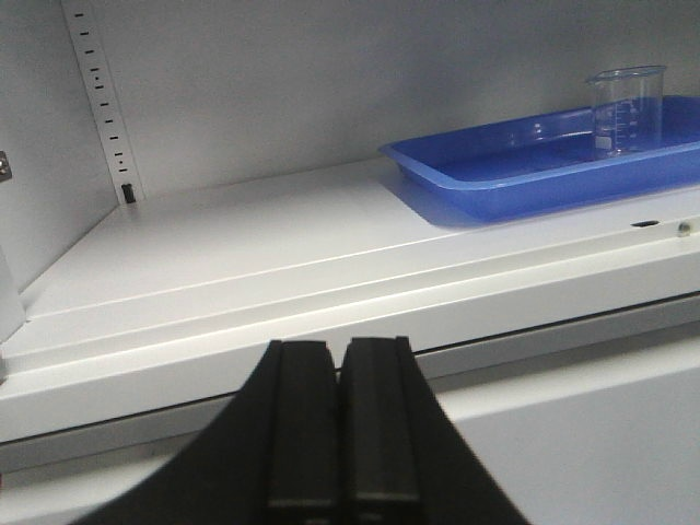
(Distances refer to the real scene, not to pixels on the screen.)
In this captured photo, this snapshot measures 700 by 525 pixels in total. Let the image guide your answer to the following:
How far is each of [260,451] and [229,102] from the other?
0.629 meters

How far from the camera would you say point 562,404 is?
0.302m

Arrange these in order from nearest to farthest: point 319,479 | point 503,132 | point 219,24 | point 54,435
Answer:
point 319,479 → point 54,435 → point 503,132 → point 219,24

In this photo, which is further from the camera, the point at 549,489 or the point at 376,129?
the point at 376,129

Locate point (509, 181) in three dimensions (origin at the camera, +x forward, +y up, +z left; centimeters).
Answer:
(35.0, 3.7, -11.1)

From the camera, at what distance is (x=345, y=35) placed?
0.663 m

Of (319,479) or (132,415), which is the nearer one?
(319,479)

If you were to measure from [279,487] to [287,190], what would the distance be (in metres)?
0.529

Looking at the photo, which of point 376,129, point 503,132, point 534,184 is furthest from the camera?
point 376,129

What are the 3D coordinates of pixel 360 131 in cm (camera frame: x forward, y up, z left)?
(69.5, 13.7, -2.9)

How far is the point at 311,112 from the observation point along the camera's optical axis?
680mm

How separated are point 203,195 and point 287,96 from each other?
160 mm

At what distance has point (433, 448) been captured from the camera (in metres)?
0.080

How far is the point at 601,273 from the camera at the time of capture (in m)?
0.290

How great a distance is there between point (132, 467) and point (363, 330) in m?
0.141

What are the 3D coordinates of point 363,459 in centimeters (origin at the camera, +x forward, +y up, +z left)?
(7.6, -3.1, -0.4)

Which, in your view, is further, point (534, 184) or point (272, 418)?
point (534, 184)

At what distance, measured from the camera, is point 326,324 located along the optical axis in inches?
11.10

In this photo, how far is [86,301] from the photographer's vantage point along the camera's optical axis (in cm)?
35.3

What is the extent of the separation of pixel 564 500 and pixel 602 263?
14.1 centimetres

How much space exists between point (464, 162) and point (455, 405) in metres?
0.327

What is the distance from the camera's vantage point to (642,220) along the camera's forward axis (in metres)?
0.327

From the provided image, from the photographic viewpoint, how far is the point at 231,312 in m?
0.292
